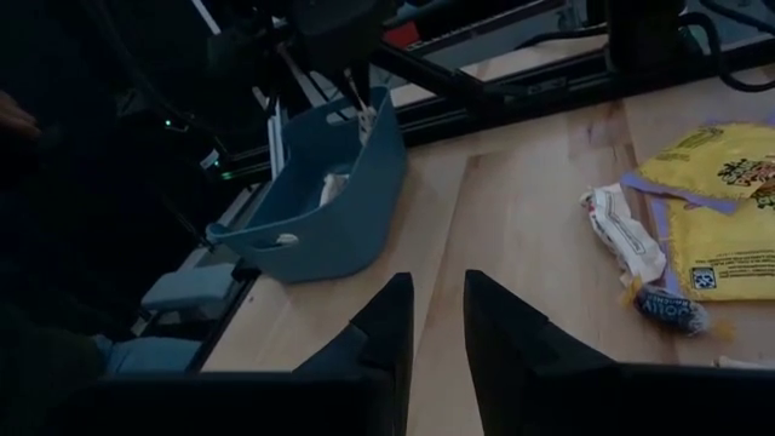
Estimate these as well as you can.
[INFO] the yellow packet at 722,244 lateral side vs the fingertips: right
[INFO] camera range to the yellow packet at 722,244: 0.20 m
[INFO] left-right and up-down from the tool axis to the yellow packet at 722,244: right by 0.16 m, then down by 0.03 m
